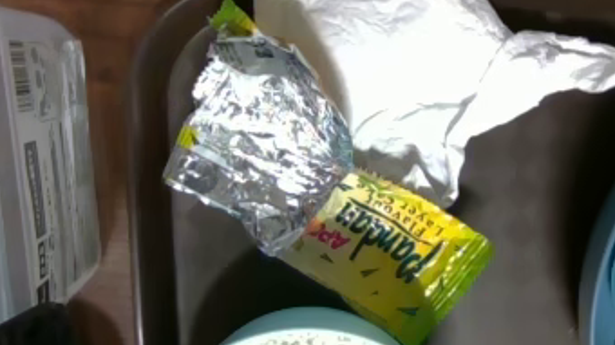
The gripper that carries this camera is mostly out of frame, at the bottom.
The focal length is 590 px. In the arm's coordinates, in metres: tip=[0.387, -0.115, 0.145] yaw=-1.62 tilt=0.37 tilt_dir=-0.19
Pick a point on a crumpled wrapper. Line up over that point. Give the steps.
Crumpled wrapper: pixel (290, 158)
Spot straight below the gripper: (327, 186)
Error right in the picture ≈ -0.015 m
Error up in the picture ≈ 0.011 m
Picture right, in the arm's axes = (cos(yaw), sin(yaw)) = (cos(-1.62), sin(-1.62)) = (-0.049, -0.999)
Picture up, in the arm's axes = (-sin(yaw), cos(yaw)) = (0.999, -0.049)
Move = error right × picture right + error up × picture up = -0.015 × (-0.049, -0.999) + 0.011 × (0.999, -0.049) = (0.012, 0.014) m
Target = tip + move = (0.387, -0.115) + (0.012, 0.014) = (0.399, -0.101) m
Distance to move = √(0.012² + 0.014²) = 0.018 m
Already lined up (within 0.02 m)? 0.018 < 0.02, so yes
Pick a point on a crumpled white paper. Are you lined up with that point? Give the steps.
Crumpled white paper: pixel (397, 40)
Spot straight below the gripper: (327, 186)
Error right in the picture ≈ 0.025 m
Error up in the picture ≈ 0.056 m
Picture right, in the arm's axes = (cos(yaw), sin(yaw)) = (cos(-1.62), sin(-1.62)) = (-0.049, -0.999)
Picture up, in the arm's axes = (-sin(yaw), cos(yaw)) = (0.999, -0.049)
Move = error right × picture right + error up × picture up = 0.025 × (-0.049, -0.999) + 0.056 × (0.999, -0.049) = (0.055, -0.028) m
Target = tip + move = (0.387, -0.115) + (0.055, -0.028) = (0.442, -0.143) m
Distance to move = √(0.055² + (-0.028)²) = 0.062 m
Lined up (within 0.02 m)? 0.062 ≥ 0.02, so no
